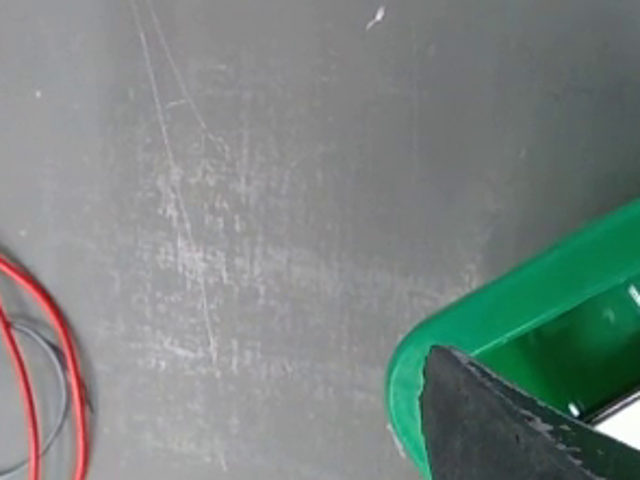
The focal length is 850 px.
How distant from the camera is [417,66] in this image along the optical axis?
0.23 m

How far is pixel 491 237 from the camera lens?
0.23 meters

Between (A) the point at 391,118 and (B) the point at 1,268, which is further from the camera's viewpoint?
(B) the point at 1,268

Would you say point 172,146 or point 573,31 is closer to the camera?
point 573,31

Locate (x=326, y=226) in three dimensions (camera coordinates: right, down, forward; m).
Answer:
(0.001, -0.004, 0.249)

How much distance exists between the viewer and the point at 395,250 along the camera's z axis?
0.24 meters

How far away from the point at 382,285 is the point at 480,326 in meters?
0.07

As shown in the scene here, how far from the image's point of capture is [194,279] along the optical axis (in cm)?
26.9

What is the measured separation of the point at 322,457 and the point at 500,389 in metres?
0.15

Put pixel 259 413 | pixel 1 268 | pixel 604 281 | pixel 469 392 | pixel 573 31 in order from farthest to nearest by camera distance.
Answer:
pixel 1 268 → pixel 259 413 → pixel 573 31 → pixel 604 281 → pixel 469 392

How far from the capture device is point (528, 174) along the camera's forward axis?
22.7 cm

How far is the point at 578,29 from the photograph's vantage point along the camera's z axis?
21.7cm

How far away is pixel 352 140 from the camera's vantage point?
242 millimetres

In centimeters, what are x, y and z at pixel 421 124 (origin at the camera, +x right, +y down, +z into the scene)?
(2.7, -3.1, 23.4)

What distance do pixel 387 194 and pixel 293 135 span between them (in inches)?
1.26

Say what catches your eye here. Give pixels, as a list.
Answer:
- thin dark cable (53, 350)

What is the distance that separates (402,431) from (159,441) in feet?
0.42

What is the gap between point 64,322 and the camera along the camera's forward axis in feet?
0.95
